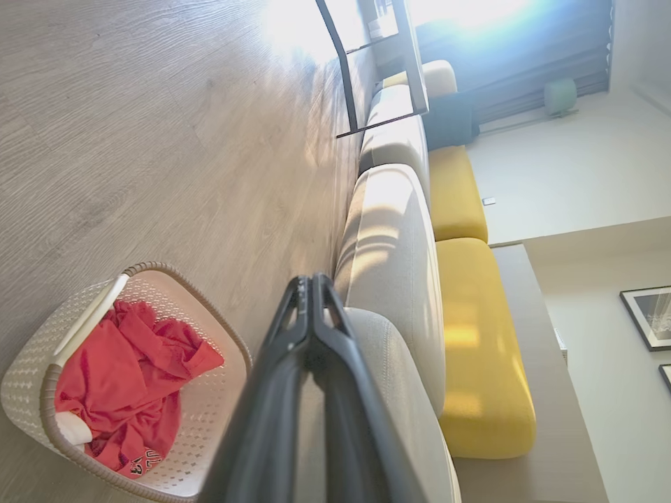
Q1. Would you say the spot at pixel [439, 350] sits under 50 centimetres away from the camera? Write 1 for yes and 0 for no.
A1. 0

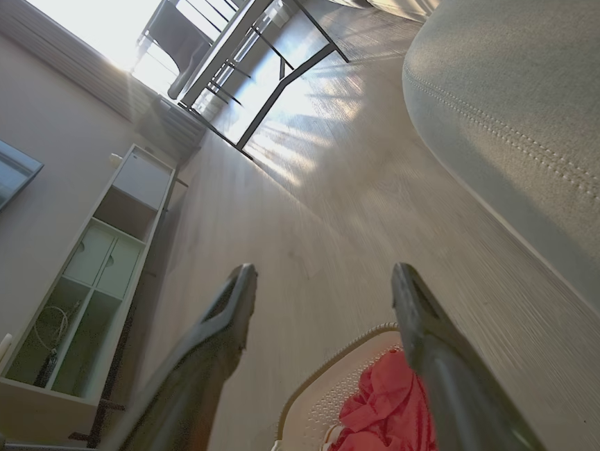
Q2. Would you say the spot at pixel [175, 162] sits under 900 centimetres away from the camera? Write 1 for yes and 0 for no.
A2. 1

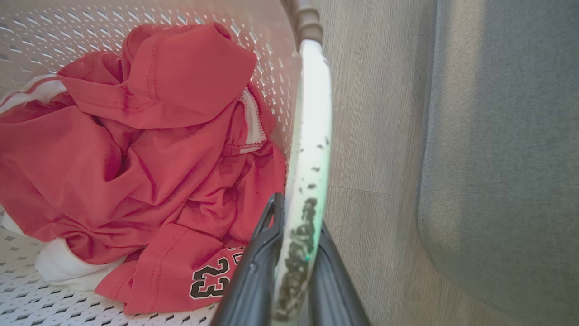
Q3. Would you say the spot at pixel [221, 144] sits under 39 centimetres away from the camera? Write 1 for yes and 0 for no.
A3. 1

